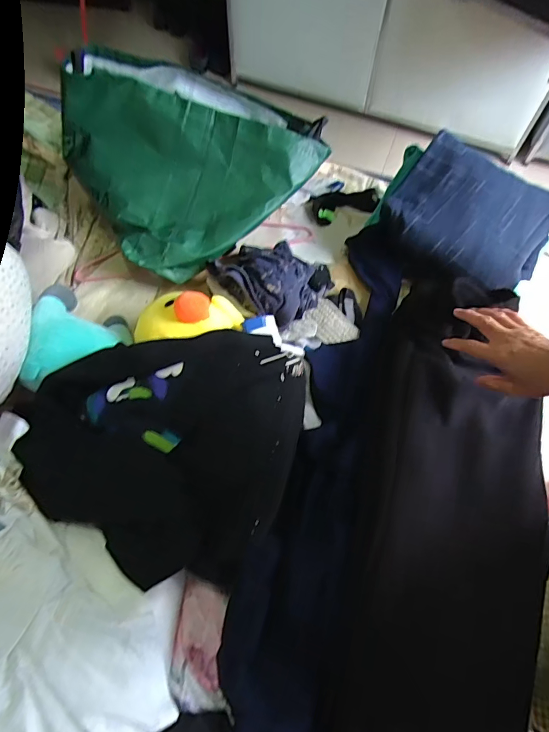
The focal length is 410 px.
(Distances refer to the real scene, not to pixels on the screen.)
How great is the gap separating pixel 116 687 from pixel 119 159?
723mm

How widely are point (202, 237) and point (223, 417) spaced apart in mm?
348

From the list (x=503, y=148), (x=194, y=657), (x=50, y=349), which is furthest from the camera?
(x=503, y=148)

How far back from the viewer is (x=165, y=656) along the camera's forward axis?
43.1 centimetres

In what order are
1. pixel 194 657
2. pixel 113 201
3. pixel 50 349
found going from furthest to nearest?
1. pixel 113 201
2. pixel 50 349
3. pixel 194 657

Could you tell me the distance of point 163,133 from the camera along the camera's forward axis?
0.679 metres

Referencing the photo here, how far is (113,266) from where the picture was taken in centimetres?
74.5

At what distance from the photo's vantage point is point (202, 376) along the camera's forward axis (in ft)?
1.580

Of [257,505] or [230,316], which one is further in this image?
[230,316]

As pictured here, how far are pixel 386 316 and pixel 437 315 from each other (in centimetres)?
8.9

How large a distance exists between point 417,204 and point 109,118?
51.5 centimetres

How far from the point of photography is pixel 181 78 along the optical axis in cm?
66.7

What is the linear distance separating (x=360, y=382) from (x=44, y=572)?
18.05 inches

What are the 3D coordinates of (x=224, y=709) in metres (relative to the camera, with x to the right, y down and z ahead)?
(-0.055, 0.381, 0.458)

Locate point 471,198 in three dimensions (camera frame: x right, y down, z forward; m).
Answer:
(0.310, -0.264, 0.650)

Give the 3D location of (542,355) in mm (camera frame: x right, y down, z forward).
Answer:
(309, -12, 477)

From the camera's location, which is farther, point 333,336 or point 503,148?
point 503,148

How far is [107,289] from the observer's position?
2.387 ft

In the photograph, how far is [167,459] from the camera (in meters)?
0.482

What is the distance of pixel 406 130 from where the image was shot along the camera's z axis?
161.8 centimetres

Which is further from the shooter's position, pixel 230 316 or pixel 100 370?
pixel 230 316

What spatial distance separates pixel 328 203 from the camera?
80.6cm

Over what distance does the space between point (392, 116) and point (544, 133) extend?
555 mm
